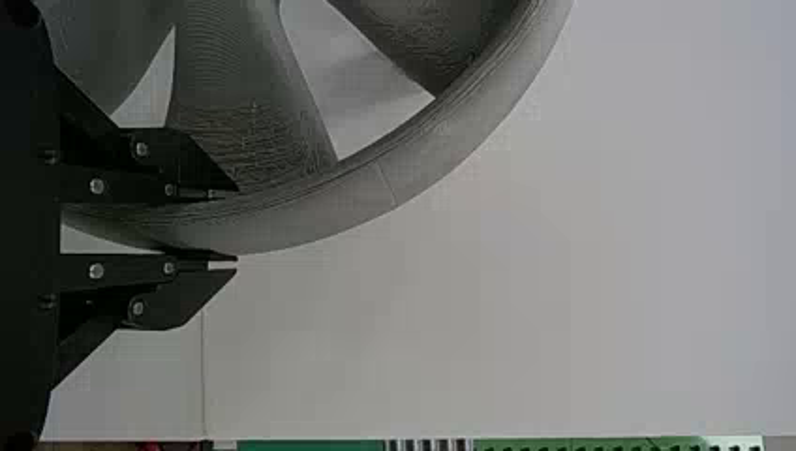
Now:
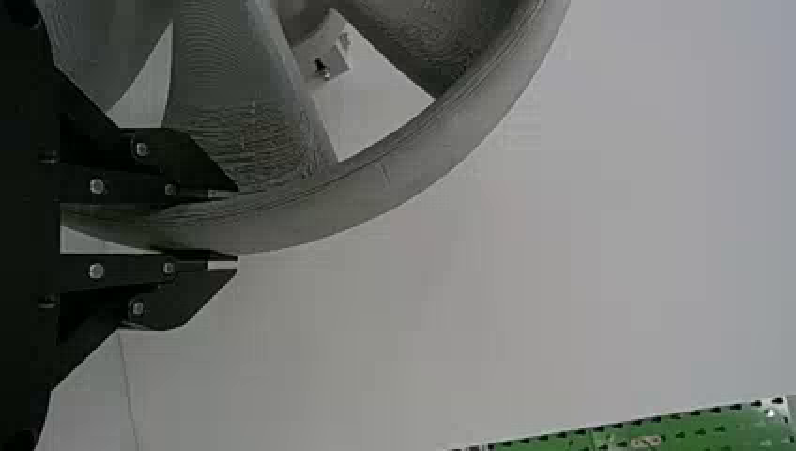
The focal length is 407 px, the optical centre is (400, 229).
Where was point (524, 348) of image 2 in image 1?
[580, 356]
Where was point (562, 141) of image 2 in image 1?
[643, 175]
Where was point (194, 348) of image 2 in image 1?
[271, 310]
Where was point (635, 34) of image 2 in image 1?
[725, 89]
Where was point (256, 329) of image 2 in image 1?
[333, 301]
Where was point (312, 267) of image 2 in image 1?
[395, 253]
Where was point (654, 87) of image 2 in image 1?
[735, 140]
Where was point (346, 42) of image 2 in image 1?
hidden
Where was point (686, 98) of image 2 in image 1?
[763, 155]
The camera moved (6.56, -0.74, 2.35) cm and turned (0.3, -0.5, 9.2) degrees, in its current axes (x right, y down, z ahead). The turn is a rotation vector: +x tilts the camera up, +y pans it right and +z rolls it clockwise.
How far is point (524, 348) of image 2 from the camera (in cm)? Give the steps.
In image 1: (580, 356)
Lens distortion: small
With the camera's turn undone = (580, 356) rotated by (-0.3, 0.5, -9.2) degrees = (603, 328)
Parallax in x = 603 - 524 = 79 px
Pixels from centre = 603 - 400 = 203 px
Depth = (focal length * move right - pixels from centre * move ahead) / parallax = (407 * 6.56 - 203 * 2.35) / 79 = (2669.92 - 477.05) / 79 = 2192.87 / 79 = 27.8 cm
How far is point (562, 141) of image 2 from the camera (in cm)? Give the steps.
In image 1: (643, 175)
Lens distortion: small
With the camera's turn undone = (643, 175) rotated by (-0.3, 0.5, -9.2) degrees = (636, 138)
Parallax in x = 636 - 562 = 74 px
Pixels from centre = 636 - 400 = 236 px
Depth = (focal length * move right - pixels from centre * move ahead) / parallax = (407 * 6.56 - 236 * 2.35) / 74 = (2669.92 - 554.6) / 74 = 2115.32 / 74 = 28.6 cm
